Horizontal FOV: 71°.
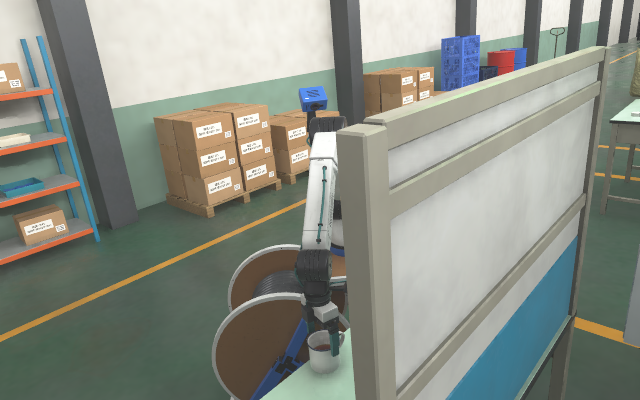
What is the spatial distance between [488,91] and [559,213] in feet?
1.875

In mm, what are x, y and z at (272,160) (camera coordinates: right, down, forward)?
(-527, -438, 4984)

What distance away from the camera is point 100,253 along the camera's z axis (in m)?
3.922

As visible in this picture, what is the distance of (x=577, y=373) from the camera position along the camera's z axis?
2.165 meters

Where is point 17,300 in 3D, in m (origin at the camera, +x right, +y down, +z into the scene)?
(-2.210, 0.734, 3.284)

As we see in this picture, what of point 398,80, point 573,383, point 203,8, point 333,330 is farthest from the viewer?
point 398,80

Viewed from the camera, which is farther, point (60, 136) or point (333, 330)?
point (60, 136)

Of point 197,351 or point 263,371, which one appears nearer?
point 263,371

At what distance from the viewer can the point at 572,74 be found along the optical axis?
935mm

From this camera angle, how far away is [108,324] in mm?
2895

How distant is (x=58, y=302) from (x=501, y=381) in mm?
3205

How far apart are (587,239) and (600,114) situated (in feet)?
8.805

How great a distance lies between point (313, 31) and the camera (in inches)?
248.88

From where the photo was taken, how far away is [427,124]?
522mm

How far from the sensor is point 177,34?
4.862 m

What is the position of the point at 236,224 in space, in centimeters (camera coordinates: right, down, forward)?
(-79.3, 23.3, 426.9)

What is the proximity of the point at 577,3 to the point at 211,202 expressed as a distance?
1461.0 cm

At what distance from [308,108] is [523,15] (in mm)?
12062

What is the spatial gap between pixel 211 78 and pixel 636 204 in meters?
4.491

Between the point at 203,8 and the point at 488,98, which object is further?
the point at 203,8

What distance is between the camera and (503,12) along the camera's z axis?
422.94 inches

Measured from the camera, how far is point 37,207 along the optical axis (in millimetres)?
4163

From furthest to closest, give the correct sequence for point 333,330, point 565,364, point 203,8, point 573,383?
point 203,8
point 573,383
point 565,364
point 333,330
